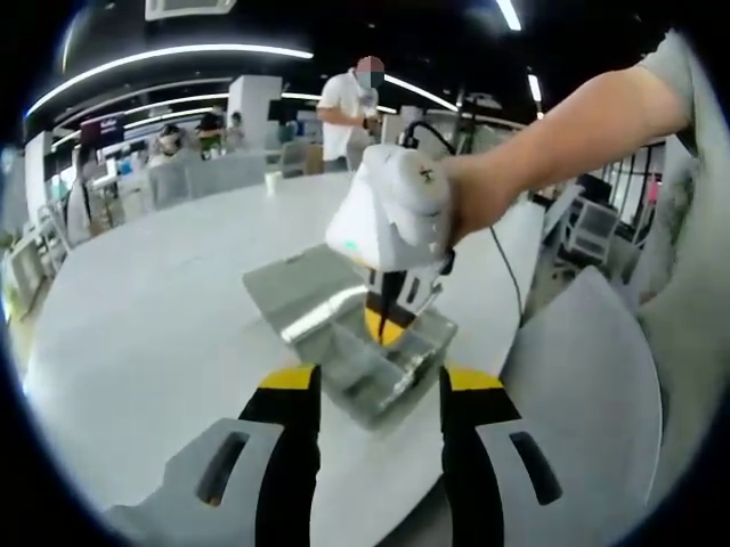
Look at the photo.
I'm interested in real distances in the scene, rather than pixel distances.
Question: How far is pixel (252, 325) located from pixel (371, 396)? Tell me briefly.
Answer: Close to 0.193m.

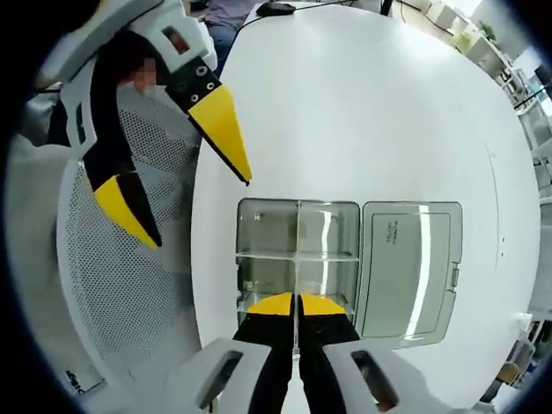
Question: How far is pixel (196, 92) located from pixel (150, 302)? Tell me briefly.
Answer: Close to 0.255m.

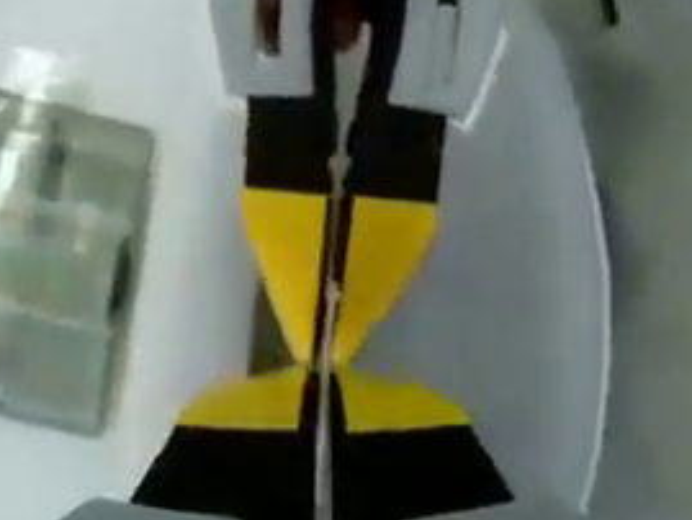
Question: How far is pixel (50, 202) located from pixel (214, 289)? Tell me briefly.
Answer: Close to 0.110m.

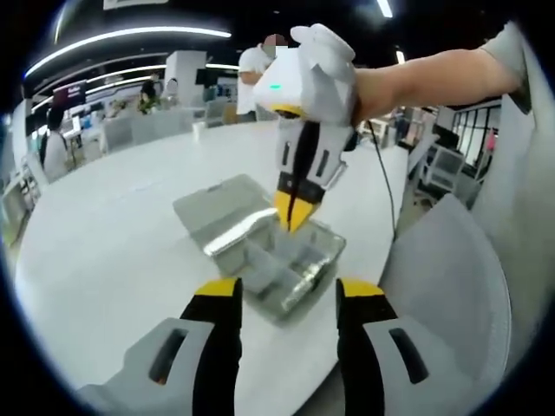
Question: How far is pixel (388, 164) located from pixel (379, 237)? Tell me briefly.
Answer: Close to 0.679m.

